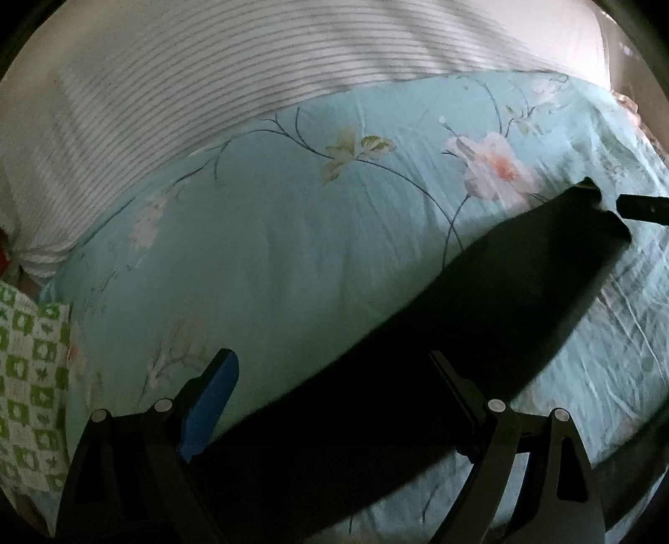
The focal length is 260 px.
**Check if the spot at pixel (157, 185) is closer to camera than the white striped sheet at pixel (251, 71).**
no

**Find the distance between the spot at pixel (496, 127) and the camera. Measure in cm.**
21.2 centimeters

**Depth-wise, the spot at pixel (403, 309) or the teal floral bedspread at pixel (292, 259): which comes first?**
the spot at pixel (403, 309)

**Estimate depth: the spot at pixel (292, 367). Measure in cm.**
18.4 centimeters

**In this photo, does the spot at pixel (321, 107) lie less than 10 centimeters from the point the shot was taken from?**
no

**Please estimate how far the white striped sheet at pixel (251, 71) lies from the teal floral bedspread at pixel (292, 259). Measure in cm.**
20.6 centimeters

